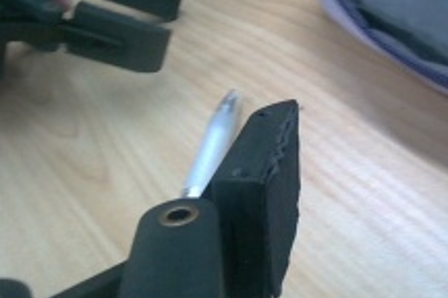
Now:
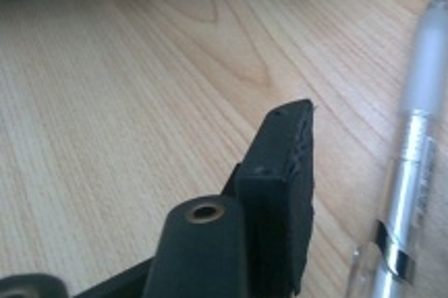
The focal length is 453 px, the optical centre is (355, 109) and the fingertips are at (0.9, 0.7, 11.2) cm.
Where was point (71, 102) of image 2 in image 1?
out of view
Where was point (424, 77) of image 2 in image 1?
[202, 163]
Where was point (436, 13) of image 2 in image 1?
[221, 114]
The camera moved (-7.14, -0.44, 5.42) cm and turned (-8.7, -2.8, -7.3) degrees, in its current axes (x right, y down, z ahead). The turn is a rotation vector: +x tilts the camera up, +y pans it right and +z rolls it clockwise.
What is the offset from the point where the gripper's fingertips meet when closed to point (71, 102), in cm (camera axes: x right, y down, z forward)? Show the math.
Same point in image 1: out of view, so can't triangulate
Depth by eye ≈ 15.4 cm
Right of the camera ≈ -9.8 cm
Down from the camera ≈ -0.2 cm
Offset = (right, down, depth) - fingertips = (-9.8, -0.2, 15.4) - (0.9, 0.7, 11.2) = (-10.7, -0.9, 4.2) cm
Between the fingers? no
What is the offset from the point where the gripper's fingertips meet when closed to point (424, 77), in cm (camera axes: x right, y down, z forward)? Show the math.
Same point in image 1: (202, 163)
Lens distortion: small
With the camera's turn undone = (202, 163) rotated by (8.7, 2.8, 7.3) degrees = (226, 76)
Disparity in x = 226 - 424 = -198 px
Pixels from centre = 226 - 355 = -129 px
Depth = (focal length × move right - pixels from centre × move ahead) / disparity = (453 × (-7.14) - (-129) × 5.42) / (-198) = (-3234.42 - (-699.18)) / (-198) = -2535.24 / (-198) = 12.8 cm
Right of the camera = (x - centre x) × depth / focal length = (424 - 355) × 12.8 / 453 = 1.9 cm
Down from the camera = (y - centre y) × depth / focal length = (77 - 109) × 12.8 / 453 = -0.9 cm
Offset = (right, down, depth) - fingertips = (1.9, -0.9, 12.8) - (0.9, 0.7, 11.2) = (1.0, -1.6, 1.6) cm
Between the fingers? no
